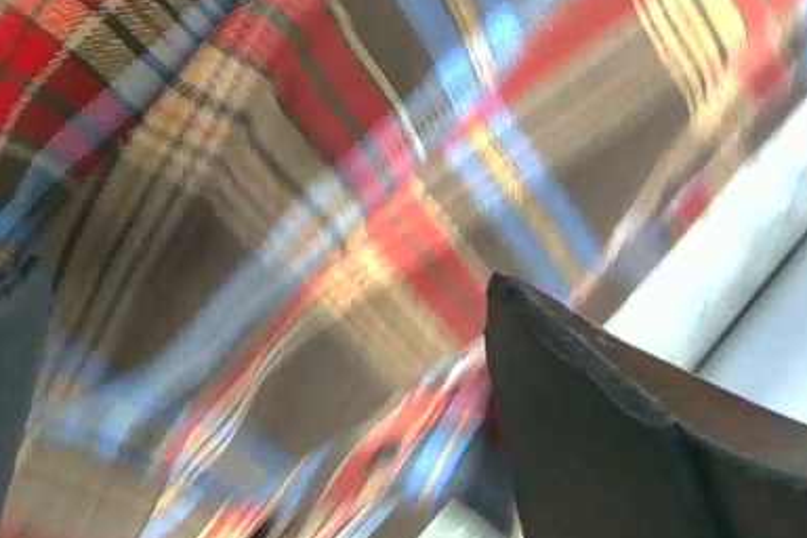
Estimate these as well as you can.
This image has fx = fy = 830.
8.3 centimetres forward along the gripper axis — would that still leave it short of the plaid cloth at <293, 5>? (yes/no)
No.
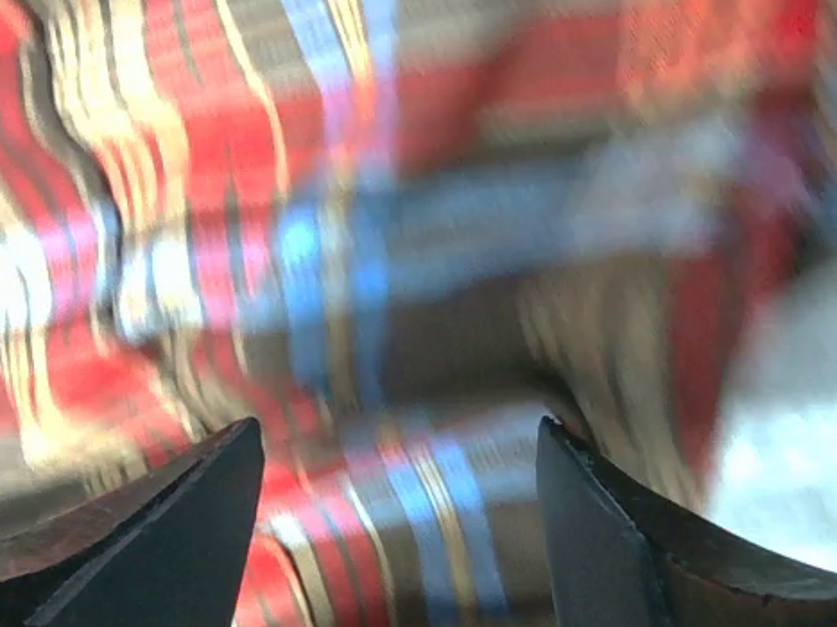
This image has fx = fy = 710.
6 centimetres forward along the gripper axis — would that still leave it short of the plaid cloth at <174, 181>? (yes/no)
No.
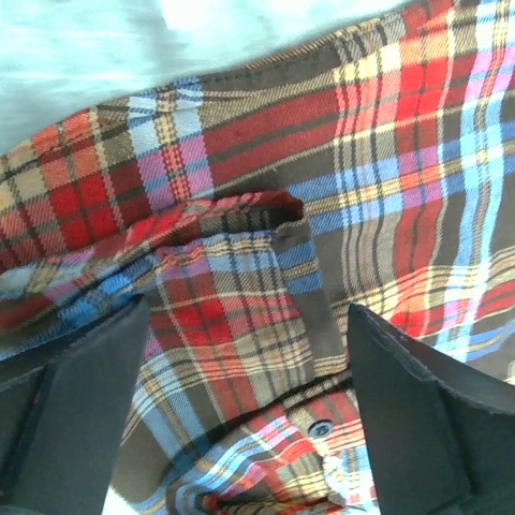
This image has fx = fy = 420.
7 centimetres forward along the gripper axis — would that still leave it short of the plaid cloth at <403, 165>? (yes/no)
No.
